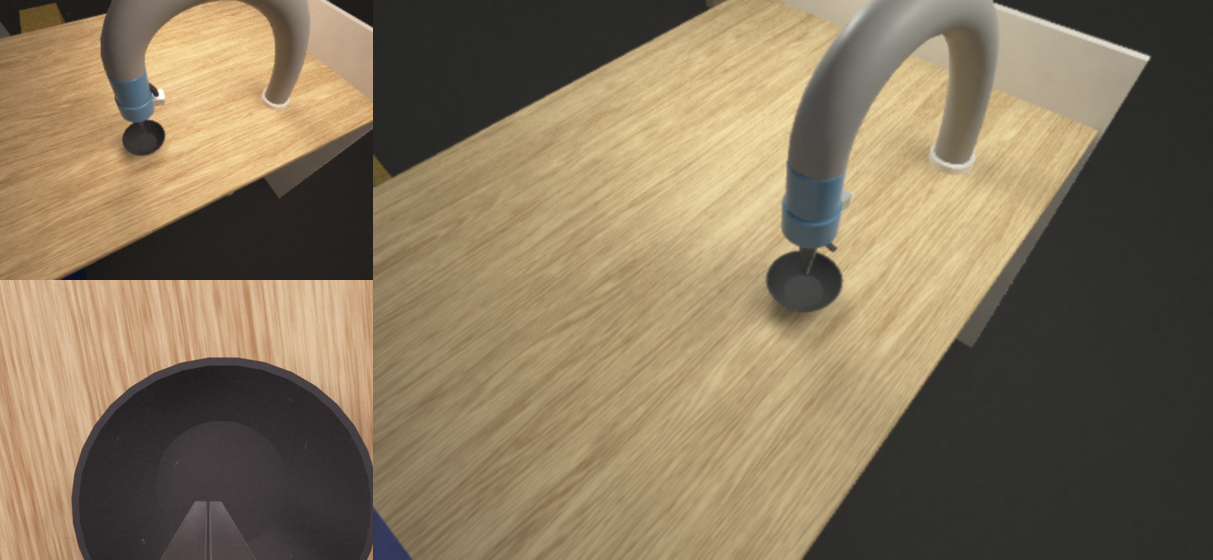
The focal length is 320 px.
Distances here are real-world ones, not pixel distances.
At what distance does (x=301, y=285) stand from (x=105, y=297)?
9.2 cm

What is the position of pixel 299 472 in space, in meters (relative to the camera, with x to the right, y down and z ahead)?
(0.053, 0.025, 0.150)

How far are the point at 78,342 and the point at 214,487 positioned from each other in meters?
0.097

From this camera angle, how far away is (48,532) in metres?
0.175

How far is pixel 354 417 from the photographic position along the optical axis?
15.3cm

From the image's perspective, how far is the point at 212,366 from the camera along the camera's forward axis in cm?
12.2

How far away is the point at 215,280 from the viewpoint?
0.150 metres

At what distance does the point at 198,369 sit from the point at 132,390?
2.7 cm

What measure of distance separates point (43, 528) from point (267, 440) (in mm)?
126

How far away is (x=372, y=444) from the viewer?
0.153 meters

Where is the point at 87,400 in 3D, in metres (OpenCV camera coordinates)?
(-0.049, -0.010, 0.163)

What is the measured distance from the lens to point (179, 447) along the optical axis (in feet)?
0.519

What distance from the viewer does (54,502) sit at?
172 millimetres

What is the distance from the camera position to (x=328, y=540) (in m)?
0.139

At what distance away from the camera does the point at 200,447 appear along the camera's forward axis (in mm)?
157

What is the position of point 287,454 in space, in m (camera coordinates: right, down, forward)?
(0.048, 0.016, 0.151)
